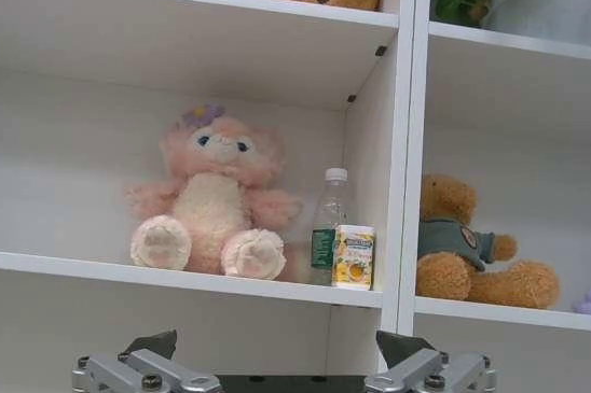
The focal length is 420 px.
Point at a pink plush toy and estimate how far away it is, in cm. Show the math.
Pixel: (212, 216)
Edge pixels: (155, 183), (297, 198)
Apparent size = √((297 - 155)² + (198 - 183)²) = 143 px
True size ≈ 20.2 cm
Distance = focal length · true size / apparent size = 420 · 20.2 / 143 = 59.3 cm
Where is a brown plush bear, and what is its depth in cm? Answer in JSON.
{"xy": [524, 284], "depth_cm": 53.2}
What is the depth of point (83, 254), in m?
0.689
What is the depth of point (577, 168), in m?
0.775
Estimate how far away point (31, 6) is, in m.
0.540
